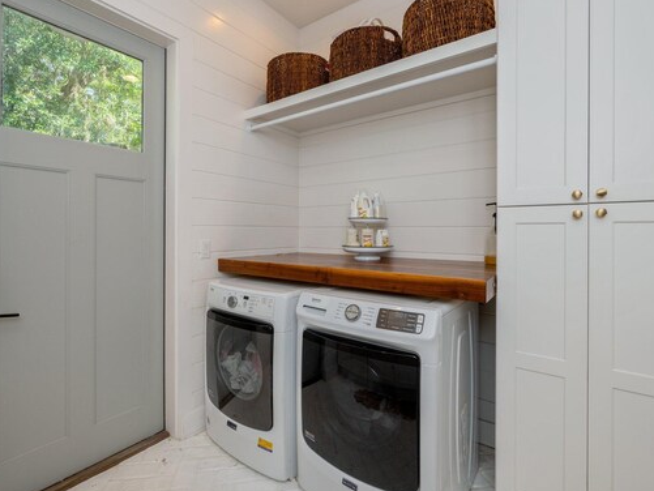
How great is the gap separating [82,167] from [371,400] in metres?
1.68

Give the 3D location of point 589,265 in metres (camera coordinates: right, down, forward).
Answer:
(0.93, 0.07, 1.28)

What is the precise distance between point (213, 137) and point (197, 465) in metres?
1.79

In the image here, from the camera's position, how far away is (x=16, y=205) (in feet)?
4.78

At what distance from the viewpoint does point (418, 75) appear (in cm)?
182

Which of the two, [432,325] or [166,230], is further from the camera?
[166,230]

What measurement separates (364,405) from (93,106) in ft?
6.19

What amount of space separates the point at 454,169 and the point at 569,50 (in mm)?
854

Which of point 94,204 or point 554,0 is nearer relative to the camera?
point 554,0

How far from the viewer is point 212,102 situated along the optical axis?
2.10 meters

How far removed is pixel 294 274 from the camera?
1802 mm

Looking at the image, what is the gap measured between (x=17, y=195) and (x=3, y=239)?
0.19 m

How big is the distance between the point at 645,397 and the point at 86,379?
2.29 meters

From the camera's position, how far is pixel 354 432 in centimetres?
146

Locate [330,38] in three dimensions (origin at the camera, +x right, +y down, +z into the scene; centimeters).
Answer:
(3, -157, 261)

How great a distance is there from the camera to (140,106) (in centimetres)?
187

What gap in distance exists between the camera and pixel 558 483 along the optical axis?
1.37 meters

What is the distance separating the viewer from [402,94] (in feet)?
6.46

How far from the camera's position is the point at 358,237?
2.22 m

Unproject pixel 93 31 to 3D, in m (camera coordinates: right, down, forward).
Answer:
(-1.15, -1.05, 1.66)

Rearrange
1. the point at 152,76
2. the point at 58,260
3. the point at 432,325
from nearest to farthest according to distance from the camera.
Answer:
the point at 432,325
the point at 58,260
the point at 152,76

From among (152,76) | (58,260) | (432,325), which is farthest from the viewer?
(152,76)

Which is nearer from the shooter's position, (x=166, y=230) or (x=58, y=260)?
(x=58, y=260)
